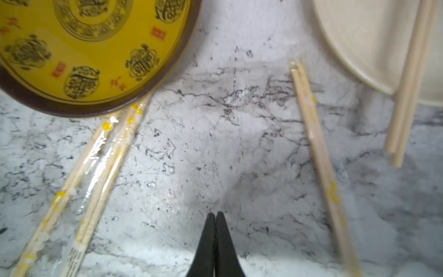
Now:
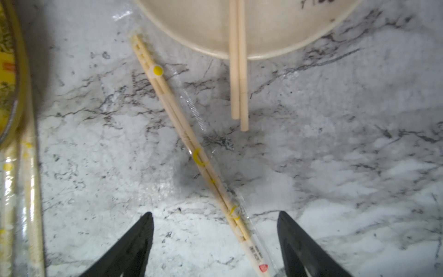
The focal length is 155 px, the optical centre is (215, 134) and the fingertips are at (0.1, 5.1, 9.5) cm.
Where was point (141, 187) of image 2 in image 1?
[234, 192]
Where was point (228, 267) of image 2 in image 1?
out of view
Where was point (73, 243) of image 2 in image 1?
[131, 233]
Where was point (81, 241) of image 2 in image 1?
[141, 233]
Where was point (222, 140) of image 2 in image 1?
[335, 168]
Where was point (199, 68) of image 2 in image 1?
[334, 93]
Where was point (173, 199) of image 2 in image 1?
[264, 216]
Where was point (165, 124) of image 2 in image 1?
[283, 135]
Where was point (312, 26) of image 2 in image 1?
out of view
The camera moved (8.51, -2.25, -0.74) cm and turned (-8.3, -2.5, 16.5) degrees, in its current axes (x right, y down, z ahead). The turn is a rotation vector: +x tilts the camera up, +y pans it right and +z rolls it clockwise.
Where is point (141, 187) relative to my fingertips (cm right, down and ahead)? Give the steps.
In image 1: (234, 192)
Lens distortion: small
Without the rotation = (234, 192) rotated by (8.3, 2.5, -16.5) degrees = (252, 160)
Shift in x = 252 - 141 = 111 px
Pixels from centre = 252 - 215 = 37 px
Depth = (focal length · move right - pixels from centre · move ahead) / shift = (155 · 8.51 - 37 · (-0.74)) / 111 = (1319.05 - (-27.38)) / 111 = 1346.43 / 111 = 12.1 cm
Right of the camera ≈ -5.9 cm
Down from the camera ≈ 3.9 cm
From the fingertips = (right, down, depth) - fingertips = (-5.9, 3.9, 12.1) - (0.1, 5.1, 9.5) = (-6.0, -1.2, 2.6) cm
Between the fingers? no
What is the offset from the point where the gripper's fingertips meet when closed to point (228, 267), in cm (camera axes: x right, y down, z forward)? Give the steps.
In image 1: out of view, so can't triangulate
Depth by eye ≈ 13.2 cm
Right of the camera ≈ 1.0 cm
Down from the camera ≈ 10.6 cm
From the fingertips = (right, down, depth) - fingertips = (1.0, 10.6, 13.2) - (0.1, 5.1, 9.5) = (0.9, 5.5, 3.7) cm
Between the fingers? no
